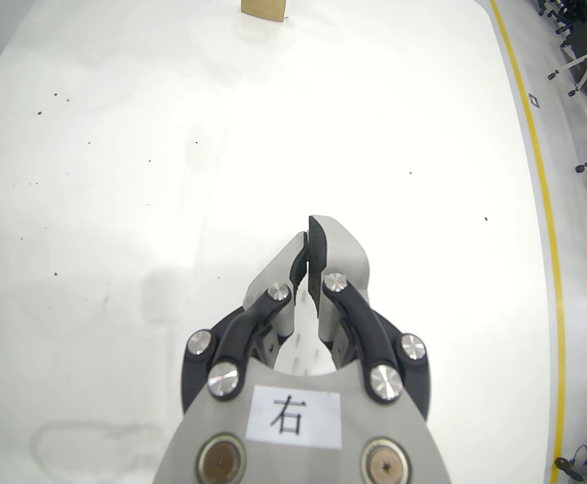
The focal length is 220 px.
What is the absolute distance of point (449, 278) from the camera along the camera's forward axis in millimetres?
202

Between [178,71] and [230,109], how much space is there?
0.064 m

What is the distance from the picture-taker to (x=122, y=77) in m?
0.179

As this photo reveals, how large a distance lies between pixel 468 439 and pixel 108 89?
445 millimetres

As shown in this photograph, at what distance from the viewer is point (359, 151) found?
0.687 feet

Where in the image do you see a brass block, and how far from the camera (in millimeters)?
(264,9), 210 millimeters

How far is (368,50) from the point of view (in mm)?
243

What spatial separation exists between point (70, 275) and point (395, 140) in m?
0.301

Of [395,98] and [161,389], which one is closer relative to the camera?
[161,389]

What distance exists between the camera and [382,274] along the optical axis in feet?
0.613

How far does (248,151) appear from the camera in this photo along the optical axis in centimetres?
18.7

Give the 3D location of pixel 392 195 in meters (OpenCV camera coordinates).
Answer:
(0.089, -0.034, 0.207)

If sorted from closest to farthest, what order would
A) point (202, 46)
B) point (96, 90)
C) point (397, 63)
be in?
point (96, 90) → point (202, 46) → point (397, 63)

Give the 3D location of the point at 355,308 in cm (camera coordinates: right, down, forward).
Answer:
(2.0, 2.7, 7.5)

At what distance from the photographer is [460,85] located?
0.267 meters

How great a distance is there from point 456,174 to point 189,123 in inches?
10.65

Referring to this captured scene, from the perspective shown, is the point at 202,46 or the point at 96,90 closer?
the point at 96,90

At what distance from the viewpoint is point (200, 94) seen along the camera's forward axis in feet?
0.624
